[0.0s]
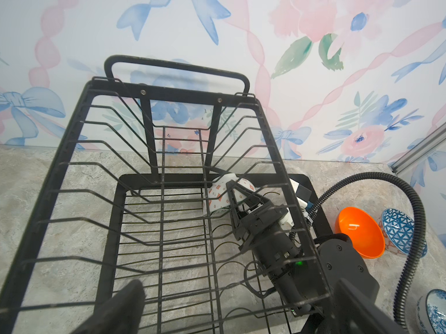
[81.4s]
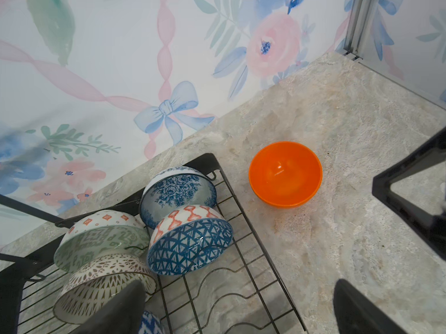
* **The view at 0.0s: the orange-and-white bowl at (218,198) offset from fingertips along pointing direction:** 218 millimeters.
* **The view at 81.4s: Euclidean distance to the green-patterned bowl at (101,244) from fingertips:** 258 millimeters.
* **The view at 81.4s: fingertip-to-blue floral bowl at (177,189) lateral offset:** Left by 106 millimeters.
